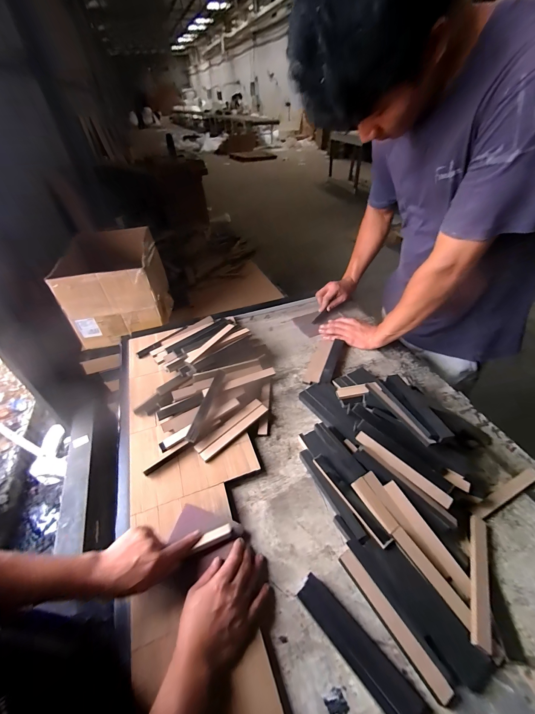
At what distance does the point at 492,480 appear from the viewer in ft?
1.741

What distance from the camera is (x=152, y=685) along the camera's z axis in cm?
34.7

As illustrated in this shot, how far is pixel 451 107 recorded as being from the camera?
1.559ft

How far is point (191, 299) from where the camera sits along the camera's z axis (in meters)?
1.562

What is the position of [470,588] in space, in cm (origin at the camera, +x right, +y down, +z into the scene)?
(29.7, 33.8, 41.2)

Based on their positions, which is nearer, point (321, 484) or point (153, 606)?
point (153, 606)

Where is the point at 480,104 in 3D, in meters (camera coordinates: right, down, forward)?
(0.326, -0.385, 0.431)

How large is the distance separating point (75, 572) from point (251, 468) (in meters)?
0.292

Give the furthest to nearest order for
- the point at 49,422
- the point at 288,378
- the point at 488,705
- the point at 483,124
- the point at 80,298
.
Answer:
1. the point at 49,422
2. the point at 80,298
3. the point at 288,378
4. the point at 483,124
5. the point at 488,705

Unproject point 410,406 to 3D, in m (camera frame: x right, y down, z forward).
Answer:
(0.288, 0.099, 0.568)

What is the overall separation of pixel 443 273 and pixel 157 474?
0.701 m

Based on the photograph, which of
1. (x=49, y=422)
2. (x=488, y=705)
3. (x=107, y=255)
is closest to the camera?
(x=488, y=705)

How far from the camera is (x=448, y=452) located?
50.9 centimetres

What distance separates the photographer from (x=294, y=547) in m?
0.473

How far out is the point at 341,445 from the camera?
0.562 metres

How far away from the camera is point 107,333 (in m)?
1.230

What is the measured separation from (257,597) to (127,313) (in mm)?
1115

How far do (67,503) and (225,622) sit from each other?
1.145m

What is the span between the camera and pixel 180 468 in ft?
1.833

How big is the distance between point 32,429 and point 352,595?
7.388 feet

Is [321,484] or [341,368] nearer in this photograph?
[321,484]

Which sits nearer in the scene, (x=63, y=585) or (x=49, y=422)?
(x=63, y=585)

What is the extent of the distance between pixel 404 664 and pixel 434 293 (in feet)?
2.020
